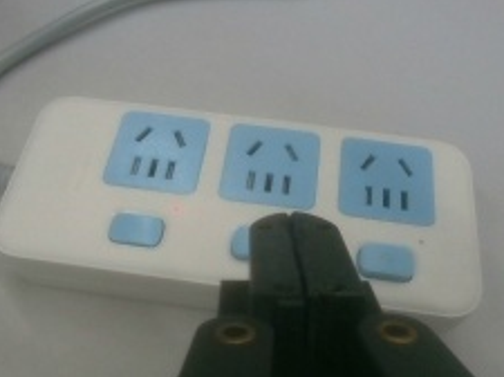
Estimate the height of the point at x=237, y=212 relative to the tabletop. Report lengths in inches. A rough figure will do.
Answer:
Measured up from the tabletop, the point at x=237, y=212 is at 1 inch.
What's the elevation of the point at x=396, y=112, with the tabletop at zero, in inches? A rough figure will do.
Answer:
The point at x=396, y=112 is 0 inches above the tabletop.
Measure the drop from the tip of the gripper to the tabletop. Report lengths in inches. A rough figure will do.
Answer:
The tool tip's height over the tabletop is 3 inches.
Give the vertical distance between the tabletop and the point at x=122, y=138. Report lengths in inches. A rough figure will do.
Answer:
Relative to the tabletop, the height of the point at x=122, y=138 is 1 inch.
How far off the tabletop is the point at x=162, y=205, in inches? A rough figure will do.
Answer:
The point at x=162, y=205 is 1 inch above the tabletop.
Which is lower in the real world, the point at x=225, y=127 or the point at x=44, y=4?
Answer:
The one that's lower is the point at x=44, y=4.
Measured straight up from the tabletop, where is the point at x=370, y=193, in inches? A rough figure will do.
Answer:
Relative to the tabletop, the height of the point at x=370, y=193 is 1 inch.
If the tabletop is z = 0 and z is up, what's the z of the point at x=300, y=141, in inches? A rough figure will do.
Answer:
The point at x=300, y=141 is 1 inch above the tabletop.
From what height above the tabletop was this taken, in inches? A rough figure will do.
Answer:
The lens's height over the tabletop is 7 inches.
